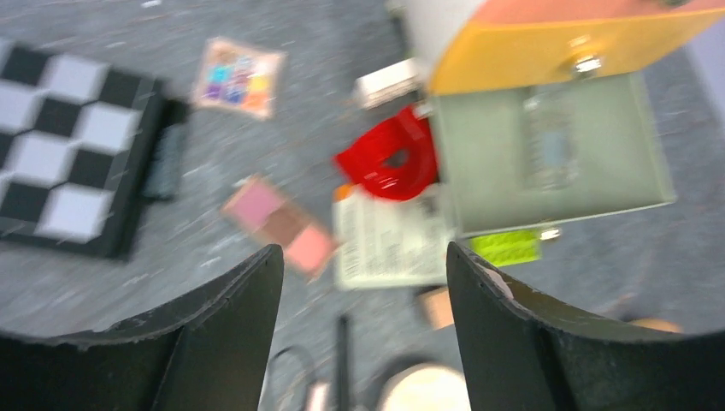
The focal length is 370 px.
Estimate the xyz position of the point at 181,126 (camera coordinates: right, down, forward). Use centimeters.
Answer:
(-17.1, -7.4, 33.7)

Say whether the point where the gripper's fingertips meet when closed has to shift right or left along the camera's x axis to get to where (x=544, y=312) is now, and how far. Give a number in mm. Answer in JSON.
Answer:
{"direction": "right", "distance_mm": 40}

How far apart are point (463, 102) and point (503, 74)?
0.337 ft

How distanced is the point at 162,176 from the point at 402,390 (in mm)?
274

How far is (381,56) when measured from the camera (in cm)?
40.0

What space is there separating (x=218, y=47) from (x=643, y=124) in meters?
0.41

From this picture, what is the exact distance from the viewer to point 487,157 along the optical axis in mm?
376

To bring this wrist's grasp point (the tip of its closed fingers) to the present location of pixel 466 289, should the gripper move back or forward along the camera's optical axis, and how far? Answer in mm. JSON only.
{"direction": "back", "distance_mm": 31}

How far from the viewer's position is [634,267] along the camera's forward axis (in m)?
0.41

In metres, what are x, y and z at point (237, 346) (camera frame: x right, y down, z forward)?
(-0.034, 0.036, 0.096)

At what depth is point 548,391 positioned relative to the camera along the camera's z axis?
66 mm

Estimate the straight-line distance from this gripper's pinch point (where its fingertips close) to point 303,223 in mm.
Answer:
201

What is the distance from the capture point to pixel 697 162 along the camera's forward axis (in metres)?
0.46

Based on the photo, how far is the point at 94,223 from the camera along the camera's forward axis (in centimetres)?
28.0

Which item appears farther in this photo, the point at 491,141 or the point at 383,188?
the point at 491,141

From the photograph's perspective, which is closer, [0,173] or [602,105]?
[0,173]

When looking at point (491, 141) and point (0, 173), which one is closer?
point (0, 173)

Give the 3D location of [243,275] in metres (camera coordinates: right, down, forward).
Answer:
(-0.036, 0.020, 0.107)

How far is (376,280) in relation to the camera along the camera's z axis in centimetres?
34.8

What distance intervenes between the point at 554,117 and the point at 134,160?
1.265ft

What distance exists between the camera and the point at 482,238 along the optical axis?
361 mm

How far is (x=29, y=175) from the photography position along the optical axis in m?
0.28

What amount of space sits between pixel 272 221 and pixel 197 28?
21.0 cm

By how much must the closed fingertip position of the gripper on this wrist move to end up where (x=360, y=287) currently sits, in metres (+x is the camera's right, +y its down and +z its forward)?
(-0.006, 0.056, 0.196)

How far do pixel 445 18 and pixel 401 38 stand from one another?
17.5cm
